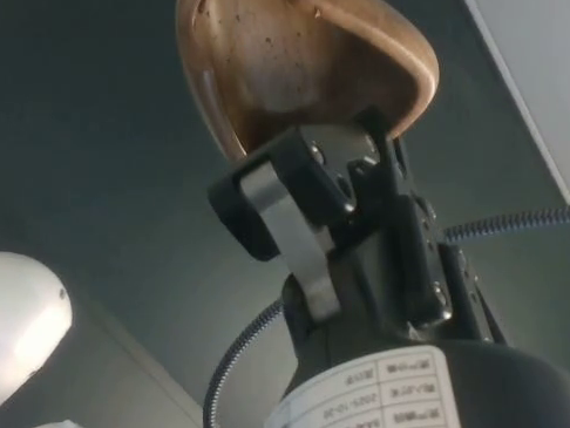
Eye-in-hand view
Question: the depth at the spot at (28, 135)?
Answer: It's about 36.0 inches away.

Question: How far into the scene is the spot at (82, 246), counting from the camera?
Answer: Around 37.8 inches.

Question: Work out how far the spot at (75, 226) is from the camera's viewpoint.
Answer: The camera is 37.5 inches from the spot at (75, 226).

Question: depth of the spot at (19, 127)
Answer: It's 35.7 inches away.

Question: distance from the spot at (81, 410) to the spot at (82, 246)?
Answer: Straight line: 8.8 inches.

